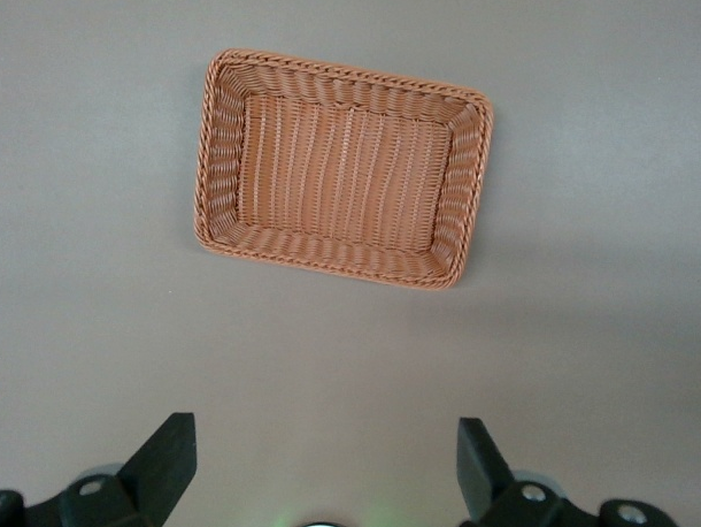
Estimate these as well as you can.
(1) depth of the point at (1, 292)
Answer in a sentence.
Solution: The point at (1, 292) is at a depth of 654 millimetres.
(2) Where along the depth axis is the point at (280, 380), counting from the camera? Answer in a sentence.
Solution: The estimated depth of the point at (280, 380) from the camera is 664 millimetres.
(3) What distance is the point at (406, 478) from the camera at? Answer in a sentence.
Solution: From the viewpoint of this photo, the point at (406, 478) is 686 millimetres away.
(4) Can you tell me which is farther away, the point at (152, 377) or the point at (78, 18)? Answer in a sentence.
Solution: Of the point at (152, 377) and the point at (78, 18), the one farther from the camera is the point at (152, 377).
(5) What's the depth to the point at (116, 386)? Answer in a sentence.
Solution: The distance between the lens and the point at (116, 386) is 675 millimetres.
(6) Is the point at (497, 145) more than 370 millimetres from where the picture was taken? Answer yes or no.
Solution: yes
